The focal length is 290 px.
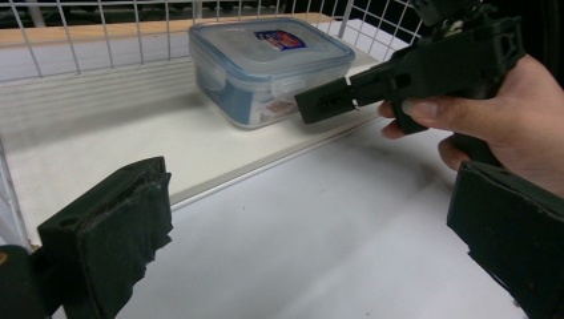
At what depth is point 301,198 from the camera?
8.15 inches

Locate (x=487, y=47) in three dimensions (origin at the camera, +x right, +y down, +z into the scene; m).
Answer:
(0.110, -0.060, 0.153)

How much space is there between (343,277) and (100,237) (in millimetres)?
144

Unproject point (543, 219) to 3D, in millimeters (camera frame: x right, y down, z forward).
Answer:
(59, 14, 64)

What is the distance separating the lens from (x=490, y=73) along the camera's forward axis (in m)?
0.157

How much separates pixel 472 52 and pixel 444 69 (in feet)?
0.050

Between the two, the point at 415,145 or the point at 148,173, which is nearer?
the point at 148,173

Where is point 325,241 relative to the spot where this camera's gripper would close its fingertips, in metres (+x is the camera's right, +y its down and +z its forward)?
(0.018, 0.045, 0.071)

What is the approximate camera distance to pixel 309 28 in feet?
0.897

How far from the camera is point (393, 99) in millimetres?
178

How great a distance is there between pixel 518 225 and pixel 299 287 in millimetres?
116

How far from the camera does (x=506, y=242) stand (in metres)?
0.073

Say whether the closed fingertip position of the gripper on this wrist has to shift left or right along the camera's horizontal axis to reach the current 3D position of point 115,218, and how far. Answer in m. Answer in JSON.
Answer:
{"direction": "left", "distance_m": 0.045}

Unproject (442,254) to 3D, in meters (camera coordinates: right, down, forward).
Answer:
(0.108, 0.064, 0.194)

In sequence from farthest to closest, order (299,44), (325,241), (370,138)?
(370,138) > (299,44) > (325,241)

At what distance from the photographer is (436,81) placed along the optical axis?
0.542 ft

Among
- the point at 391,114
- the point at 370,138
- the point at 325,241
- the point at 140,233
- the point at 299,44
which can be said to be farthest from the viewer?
the point at 370,138

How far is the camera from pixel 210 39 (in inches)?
8.57

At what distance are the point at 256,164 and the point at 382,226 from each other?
100mm

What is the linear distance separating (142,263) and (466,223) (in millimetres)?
90

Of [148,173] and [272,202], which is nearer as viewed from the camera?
[148,173]

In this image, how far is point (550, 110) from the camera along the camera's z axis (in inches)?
6.51

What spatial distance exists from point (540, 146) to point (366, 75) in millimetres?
110

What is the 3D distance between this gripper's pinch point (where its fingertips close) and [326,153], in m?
0.140

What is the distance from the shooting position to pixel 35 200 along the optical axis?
15.2 centimetres

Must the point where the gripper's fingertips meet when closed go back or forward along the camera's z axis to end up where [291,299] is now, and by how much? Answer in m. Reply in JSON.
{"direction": "forward", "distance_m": 0.041}

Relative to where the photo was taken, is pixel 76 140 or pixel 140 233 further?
pixel 76 140
